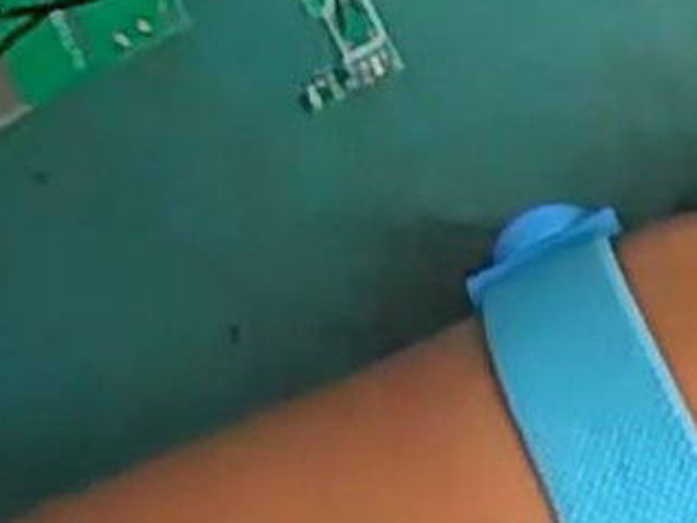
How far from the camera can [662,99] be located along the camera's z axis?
0.946ft

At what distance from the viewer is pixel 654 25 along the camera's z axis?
290 millimetres

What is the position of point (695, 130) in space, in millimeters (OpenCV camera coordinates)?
(59, -23, 287)

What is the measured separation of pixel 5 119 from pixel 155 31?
0.03m

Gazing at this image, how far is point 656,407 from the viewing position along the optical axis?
0.20m

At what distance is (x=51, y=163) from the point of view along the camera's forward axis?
311 mm

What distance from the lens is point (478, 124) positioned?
0.967ft

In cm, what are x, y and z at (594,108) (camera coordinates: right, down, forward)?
(4.2, -2.6, 29.2)

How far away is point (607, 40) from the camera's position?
0.29 m

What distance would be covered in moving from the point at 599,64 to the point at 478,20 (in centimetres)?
2.3

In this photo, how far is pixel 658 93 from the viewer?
0.948 feet

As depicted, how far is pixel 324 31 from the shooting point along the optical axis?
302 mm

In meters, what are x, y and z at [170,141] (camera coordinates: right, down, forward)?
(-0.031, -0.021, 0.307)

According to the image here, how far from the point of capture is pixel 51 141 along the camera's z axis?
0.31m
